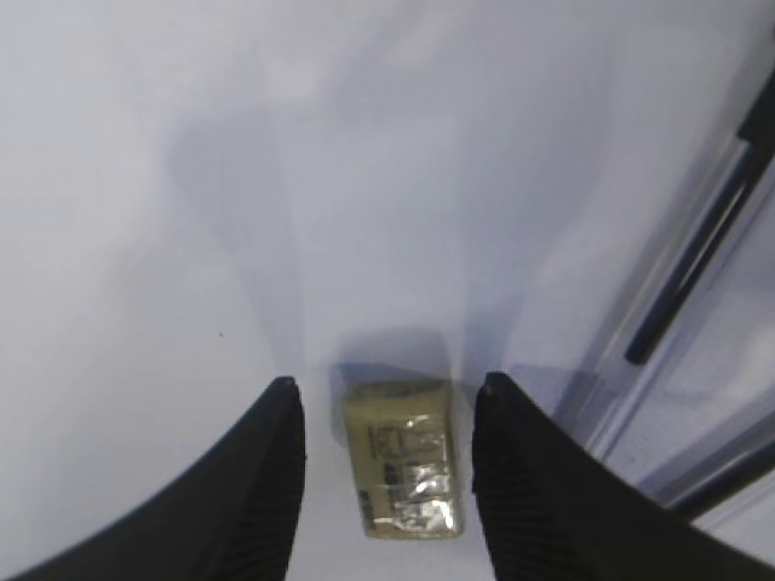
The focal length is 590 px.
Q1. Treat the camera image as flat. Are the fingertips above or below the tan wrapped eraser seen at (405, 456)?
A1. above

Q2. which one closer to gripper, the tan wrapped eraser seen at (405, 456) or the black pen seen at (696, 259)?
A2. the tan wrapped eraser

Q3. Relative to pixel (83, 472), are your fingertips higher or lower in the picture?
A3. higher

